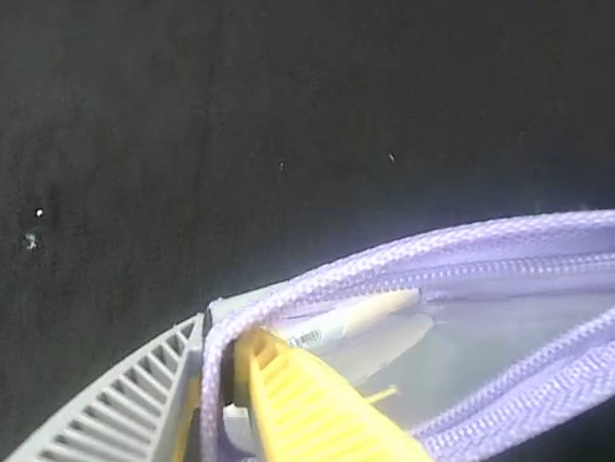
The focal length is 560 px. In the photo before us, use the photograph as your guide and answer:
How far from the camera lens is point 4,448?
0.938 feet

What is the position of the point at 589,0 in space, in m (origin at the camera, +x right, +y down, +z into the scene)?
(0.165, -0.135, 0.345)

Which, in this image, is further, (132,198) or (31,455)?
(132,198)

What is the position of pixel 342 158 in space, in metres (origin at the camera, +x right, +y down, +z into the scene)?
(0.020, -0.041, 0.325)

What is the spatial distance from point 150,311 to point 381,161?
15.4cm

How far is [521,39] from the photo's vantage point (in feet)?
1.117

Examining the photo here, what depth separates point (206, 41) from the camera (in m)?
0.345

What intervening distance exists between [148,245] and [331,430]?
0.237m

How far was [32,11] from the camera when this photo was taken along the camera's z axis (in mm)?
353

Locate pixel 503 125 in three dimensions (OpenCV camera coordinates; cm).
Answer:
(11.0, -6.0, 32.8)

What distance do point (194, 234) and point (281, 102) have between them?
94 mm

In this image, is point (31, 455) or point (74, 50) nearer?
point (31, 455)

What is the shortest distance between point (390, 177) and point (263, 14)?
0.129m

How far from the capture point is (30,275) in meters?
0.308

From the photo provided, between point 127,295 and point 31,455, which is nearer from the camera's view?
point 31,455

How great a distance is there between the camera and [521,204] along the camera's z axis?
0.317 m

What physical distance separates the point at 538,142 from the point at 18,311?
0.992 ft

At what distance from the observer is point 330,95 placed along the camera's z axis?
0.335 m

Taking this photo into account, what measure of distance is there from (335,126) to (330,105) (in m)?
0.014

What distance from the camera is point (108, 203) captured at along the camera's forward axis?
31.8cm

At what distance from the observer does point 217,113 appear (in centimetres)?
33.3
